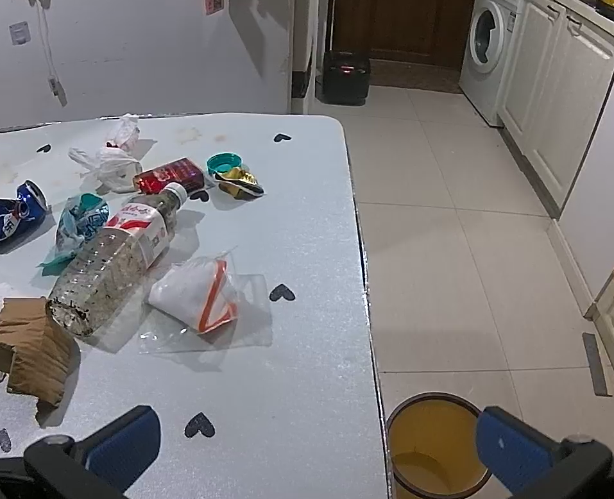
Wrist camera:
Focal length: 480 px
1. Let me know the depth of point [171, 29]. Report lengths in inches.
38.4
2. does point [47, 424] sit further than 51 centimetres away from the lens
No.
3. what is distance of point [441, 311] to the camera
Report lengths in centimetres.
149.1
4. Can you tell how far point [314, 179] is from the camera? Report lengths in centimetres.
67.6
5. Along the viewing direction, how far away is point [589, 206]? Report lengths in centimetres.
151.3
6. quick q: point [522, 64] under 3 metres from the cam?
Yes.
